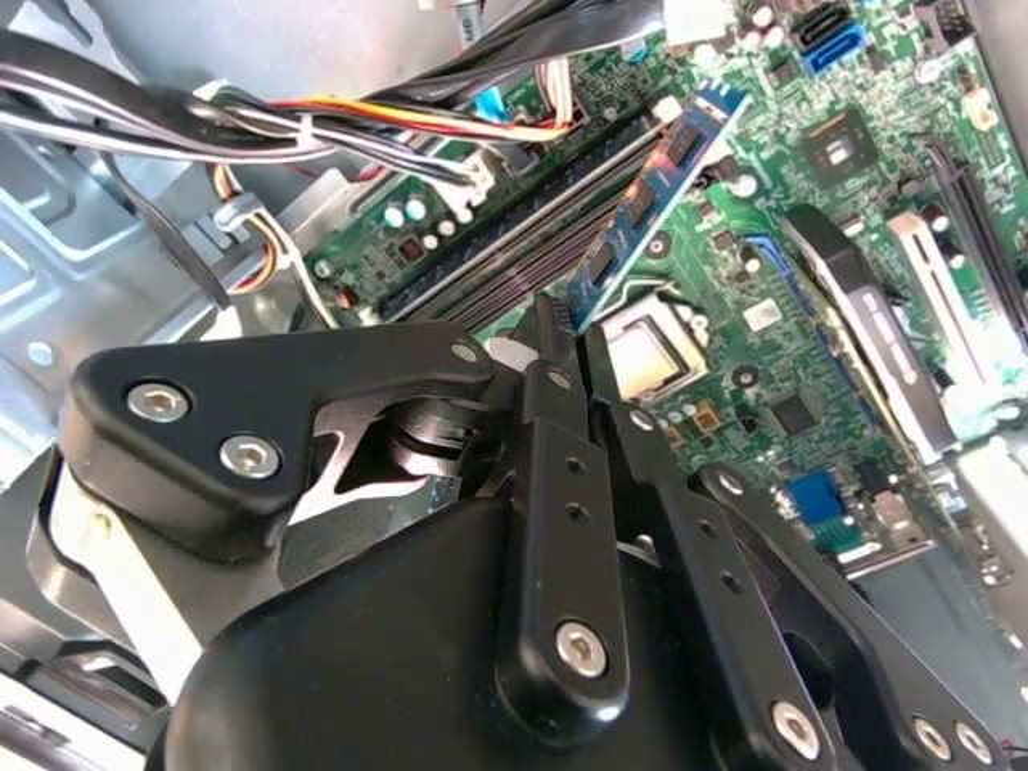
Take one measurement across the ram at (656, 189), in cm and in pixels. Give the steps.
Real span ~ 6.4 cm
Edges: (573, 308), (729, 87)
Apparent span = sqrt((729 - 573)**2 + (308 - 87)**2) = 271 px
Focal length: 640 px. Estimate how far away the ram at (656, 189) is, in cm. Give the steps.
Depth = focal length * real span / apparent span = 640 * 6.4 / 271 = 15.1 cm
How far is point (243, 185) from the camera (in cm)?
27.0
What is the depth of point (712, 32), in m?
0.146
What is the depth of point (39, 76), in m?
0.143
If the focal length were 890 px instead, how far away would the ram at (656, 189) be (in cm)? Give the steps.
Depth = focal length * real span / apparent span = 890 * 6.4 / 271 = 21.0 cm
